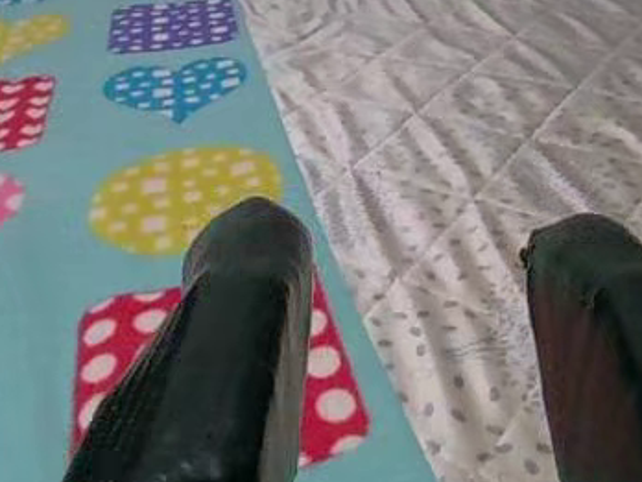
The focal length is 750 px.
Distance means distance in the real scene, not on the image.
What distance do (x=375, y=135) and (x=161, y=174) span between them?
167 mm

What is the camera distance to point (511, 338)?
0.400 meters

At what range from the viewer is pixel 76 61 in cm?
73.4

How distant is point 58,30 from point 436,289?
1.852 feet

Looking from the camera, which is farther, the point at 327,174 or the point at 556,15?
the point at 556,15

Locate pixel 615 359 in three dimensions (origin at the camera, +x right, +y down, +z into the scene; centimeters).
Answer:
(2.8, 1.1, 7.0)

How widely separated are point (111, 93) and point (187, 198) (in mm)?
204

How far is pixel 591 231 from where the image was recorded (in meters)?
0.094

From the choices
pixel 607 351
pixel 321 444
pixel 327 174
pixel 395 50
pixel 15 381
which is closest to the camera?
pixel 607 351

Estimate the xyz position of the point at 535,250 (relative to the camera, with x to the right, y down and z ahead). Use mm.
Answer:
(30, 1, 102)

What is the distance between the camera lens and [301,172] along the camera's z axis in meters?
0.548

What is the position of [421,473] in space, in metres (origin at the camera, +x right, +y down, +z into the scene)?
(0.045, 0.103, 0.334)

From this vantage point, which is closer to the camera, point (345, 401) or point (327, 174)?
point (345, 401)

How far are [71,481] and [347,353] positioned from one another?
333mm

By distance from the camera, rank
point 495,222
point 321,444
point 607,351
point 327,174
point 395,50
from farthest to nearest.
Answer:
1. point 395,50
2. point 327,174
3. point 495,222
4. point 321,444
5. point 607,351

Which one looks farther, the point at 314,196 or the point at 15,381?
the point at 314,196

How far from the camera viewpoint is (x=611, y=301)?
74 mm

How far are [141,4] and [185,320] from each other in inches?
33.51

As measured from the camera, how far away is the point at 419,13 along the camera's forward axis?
0.793m

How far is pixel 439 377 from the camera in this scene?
38.1 cm

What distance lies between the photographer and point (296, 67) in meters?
0.701

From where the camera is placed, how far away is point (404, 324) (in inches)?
16.26

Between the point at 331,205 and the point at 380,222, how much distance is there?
4.0cm
